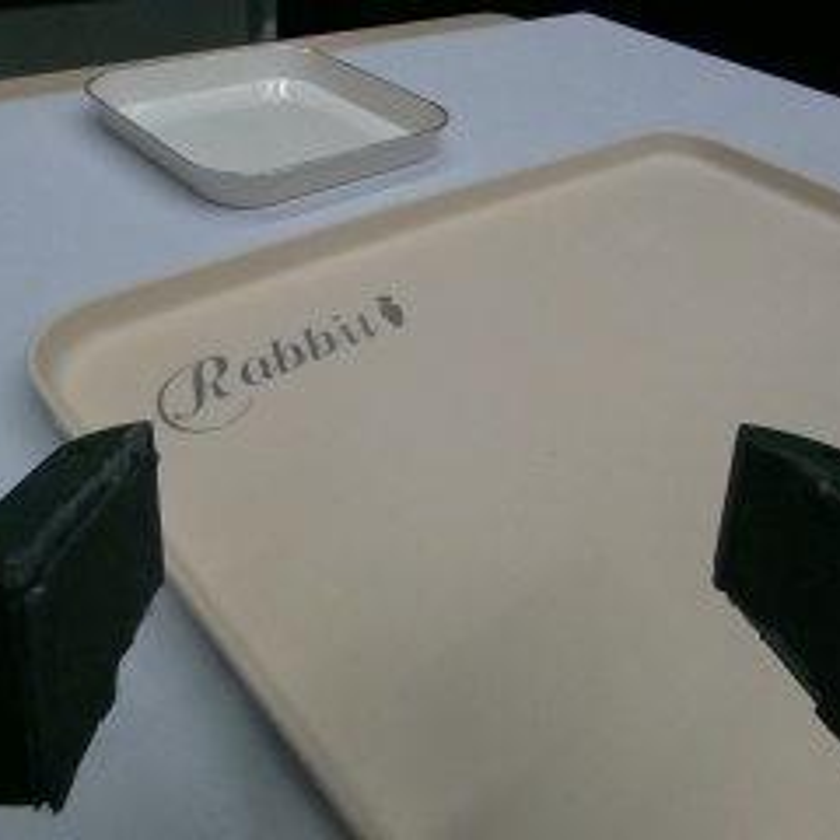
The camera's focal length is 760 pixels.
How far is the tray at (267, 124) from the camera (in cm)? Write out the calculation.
Physical size ~ 15.8 cm
Edge pixels: (133, 146), (420, 98)
Size in the image = sqrt((420 - 133)**2 + (146 - 98)**2) = 291 px
Depth = focal length * physical size / size in the image = 760 * 15.8 / 291 = 41.3 cm
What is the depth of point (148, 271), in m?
0.307
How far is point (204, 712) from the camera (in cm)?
17.0
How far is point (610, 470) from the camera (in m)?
0.236
